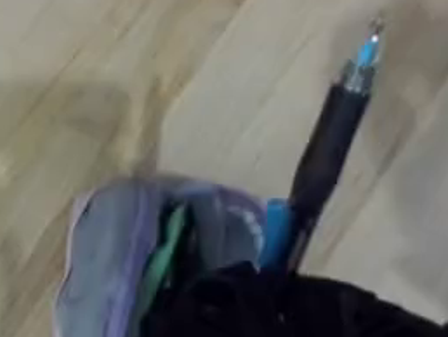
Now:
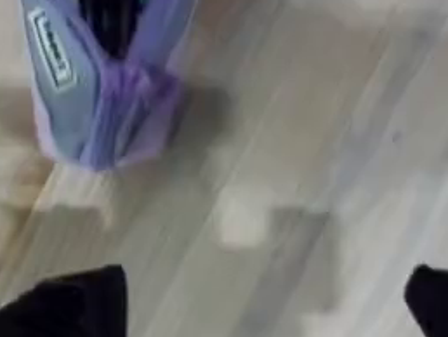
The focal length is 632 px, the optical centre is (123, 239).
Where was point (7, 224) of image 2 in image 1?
out of view
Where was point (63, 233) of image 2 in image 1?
out of view
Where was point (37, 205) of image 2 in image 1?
out of view
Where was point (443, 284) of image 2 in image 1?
on the gripper
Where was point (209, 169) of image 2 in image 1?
out of view
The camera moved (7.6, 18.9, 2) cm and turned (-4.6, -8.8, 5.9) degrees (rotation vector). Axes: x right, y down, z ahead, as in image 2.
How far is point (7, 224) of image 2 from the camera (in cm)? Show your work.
In image 1: out of view, so can't triangulate
Estimated depth ≈ 36.3 cm
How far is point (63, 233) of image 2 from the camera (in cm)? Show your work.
In image 1: out of view, so can't triangulate
Estimated depth ≈ 36.5 cm
